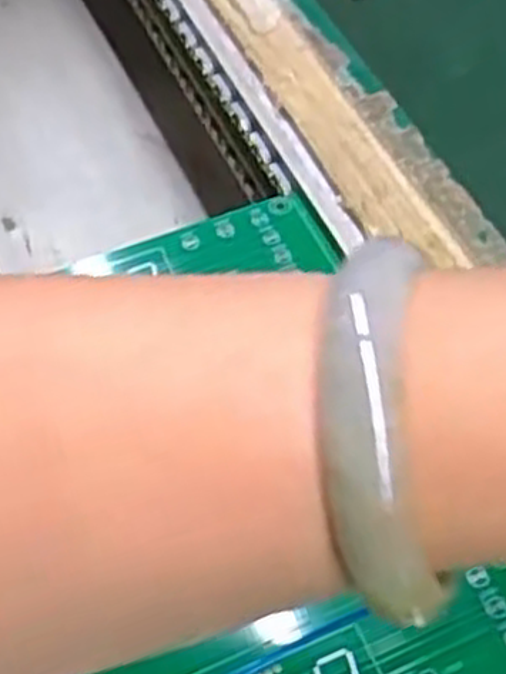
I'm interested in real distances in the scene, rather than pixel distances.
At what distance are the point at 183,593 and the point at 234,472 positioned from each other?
0.027 metres

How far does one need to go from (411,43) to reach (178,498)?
298mm

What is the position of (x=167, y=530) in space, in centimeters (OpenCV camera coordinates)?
(-1.4, 3.2, 16.4)

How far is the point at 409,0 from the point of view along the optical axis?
1.392 ft

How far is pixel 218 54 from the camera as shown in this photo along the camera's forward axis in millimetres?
413

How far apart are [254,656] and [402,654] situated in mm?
39

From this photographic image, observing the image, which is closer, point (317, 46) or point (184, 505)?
point (184, 505)

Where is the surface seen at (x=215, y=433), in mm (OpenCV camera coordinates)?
(-6, 15, 158)

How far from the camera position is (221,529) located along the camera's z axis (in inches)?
6.40

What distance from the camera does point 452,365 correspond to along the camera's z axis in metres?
0.156

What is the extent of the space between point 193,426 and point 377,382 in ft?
0.099

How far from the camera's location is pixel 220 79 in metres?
0.411

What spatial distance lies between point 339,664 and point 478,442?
12.1 cm

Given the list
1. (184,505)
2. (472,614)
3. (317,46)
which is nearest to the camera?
(184,505)

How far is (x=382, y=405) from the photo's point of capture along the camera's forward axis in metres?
0.149

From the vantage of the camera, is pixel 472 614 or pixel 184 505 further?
pixel 472 614

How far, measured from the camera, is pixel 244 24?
1.349ft

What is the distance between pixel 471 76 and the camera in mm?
401

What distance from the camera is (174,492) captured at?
0.530ft

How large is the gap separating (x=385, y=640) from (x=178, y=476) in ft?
0.392

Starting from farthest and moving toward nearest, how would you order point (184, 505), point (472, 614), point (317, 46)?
point (317, 46) > point (472, 614) > point (184, 505)

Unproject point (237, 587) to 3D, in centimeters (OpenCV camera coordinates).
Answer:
(-0.3, 4.3, 16.9)

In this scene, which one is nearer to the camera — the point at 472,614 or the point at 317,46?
the point at 472,614
